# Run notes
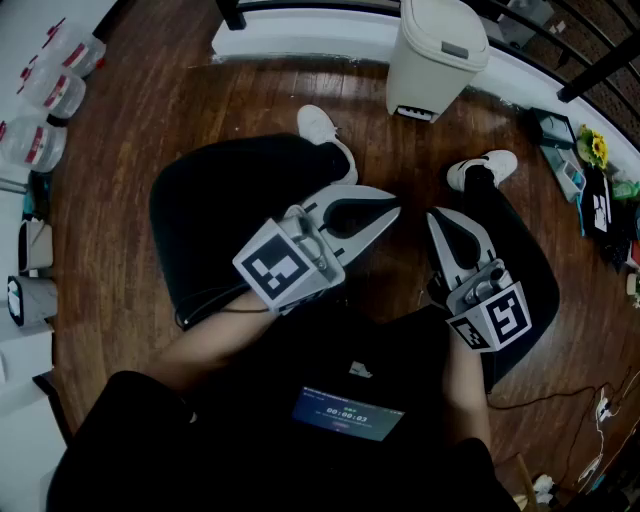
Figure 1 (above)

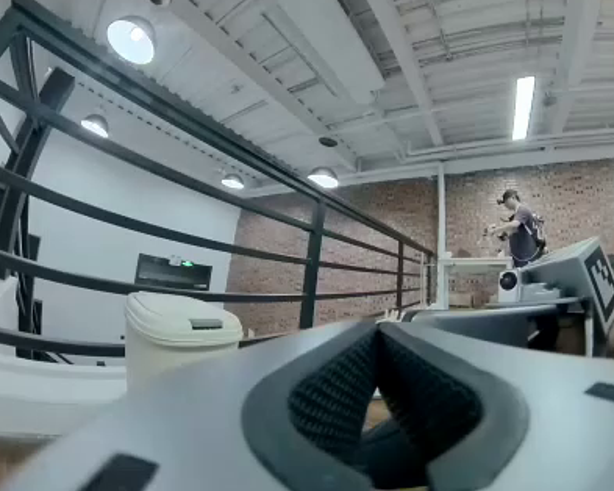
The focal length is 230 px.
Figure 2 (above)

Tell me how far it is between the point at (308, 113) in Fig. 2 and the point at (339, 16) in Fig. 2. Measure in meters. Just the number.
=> 2.37
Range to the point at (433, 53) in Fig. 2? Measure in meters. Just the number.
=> 2.16
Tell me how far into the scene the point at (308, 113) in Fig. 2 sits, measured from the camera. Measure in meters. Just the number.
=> 4.12
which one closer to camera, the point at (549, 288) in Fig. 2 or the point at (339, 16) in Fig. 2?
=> point at (549, 288) in Fig. 2
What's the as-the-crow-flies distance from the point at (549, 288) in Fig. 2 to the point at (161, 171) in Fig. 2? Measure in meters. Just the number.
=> 1.02
